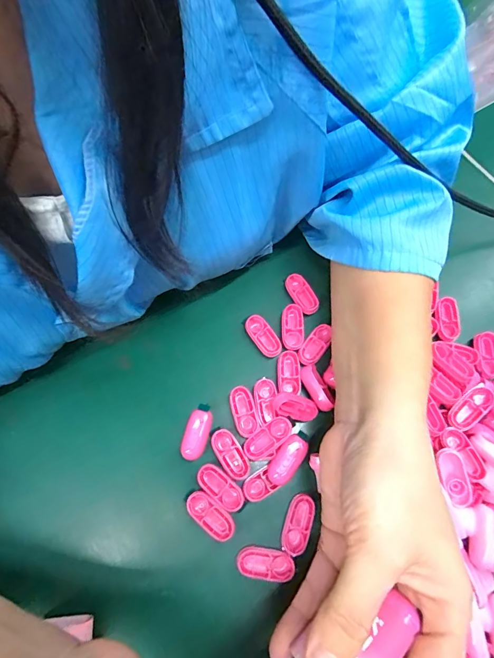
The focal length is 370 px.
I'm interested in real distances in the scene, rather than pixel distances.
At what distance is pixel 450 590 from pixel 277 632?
0.262 ft

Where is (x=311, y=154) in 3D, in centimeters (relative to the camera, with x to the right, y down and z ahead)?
(3.7, -10.1, 21.0)

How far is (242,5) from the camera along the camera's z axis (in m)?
0.15

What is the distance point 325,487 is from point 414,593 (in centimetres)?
5.6

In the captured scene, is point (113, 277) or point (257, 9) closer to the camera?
point (257, 9)

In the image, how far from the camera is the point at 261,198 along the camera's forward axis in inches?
8.88

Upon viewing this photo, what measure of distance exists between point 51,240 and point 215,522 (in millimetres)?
189

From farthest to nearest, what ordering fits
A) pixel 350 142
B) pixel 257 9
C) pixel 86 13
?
pixel 350 142 → pixel 257 9 → pixel 86 13

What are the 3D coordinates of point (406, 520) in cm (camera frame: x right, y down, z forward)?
(6.4, 7.7, 14.6)

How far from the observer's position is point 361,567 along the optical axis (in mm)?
144

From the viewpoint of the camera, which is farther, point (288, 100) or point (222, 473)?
point (222, 473)

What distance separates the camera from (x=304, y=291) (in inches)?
11.19

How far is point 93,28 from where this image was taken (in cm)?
13.8

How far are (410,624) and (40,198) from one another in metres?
0.26

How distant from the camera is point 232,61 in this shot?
167 mm

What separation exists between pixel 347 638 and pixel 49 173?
253 mm

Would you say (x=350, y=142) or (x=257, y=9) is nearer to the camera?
(x=257, y=9)

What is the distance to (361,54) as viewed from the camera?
194 mm

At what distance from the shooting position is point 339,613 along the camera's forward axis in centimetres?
14.3

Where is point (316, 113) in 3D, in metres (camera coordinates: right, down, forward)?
(0.036, -0.111, 0.188)

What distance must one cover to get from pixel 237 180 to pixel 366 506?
7.03 inches

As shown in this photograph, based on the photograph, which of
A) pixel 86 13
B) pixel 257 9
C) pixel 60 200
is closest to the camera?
pixel 86 13

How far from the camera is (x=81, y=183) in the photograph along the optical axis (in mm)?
163
